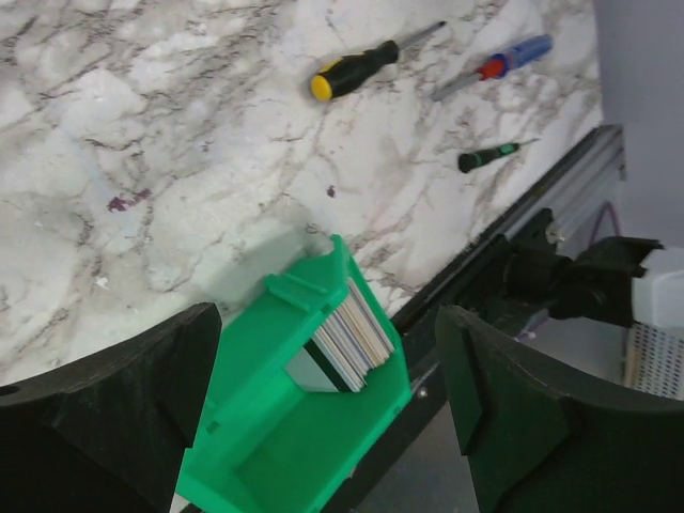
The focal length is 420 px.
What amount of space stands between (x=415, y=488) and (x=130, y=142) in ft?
1.497

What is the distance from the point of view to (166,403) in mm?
105

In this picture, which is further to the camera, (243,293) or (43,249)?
(243,293)

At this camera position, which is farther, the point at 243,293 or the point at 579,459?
the point at 243,293

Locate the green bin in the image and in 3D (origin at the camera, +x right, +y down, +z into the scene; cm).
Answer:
[267, 460], at (-6.0, 15.2, 32.0)

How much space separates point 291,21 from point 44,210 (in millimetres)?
194

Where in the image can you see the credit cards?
(352,341)

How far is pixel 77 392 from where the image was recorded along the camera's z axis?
71 millimetres

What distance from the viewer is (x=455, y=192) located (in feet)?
1.389

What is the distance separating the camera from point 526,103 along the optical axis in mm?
467

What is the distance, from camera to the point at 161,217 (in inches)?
10.18

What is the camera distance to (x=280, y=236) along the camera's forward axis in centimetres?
31.2

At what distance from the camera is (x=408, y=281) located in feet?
1.334

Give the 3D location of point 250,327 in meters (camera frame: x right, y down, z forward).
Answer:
(-0.063, 0.044, 0.279)

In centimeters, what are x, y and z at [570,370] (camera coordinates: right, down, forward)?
(4.7, 2.3, 8.7)

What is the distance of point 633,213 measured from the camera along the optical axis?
66.7 centimetres

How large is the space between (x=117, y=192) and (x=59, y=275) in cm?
5.6

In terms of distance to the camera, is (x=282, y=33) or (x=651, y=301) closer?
(x=282, y=33)

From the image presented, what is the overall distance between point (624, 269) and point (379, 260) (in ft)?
0.709

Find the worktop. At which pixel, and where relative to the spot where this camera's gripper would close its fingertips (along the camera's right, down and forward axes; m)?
(159, 160), offset (-0.105, -0.080, 0.102)
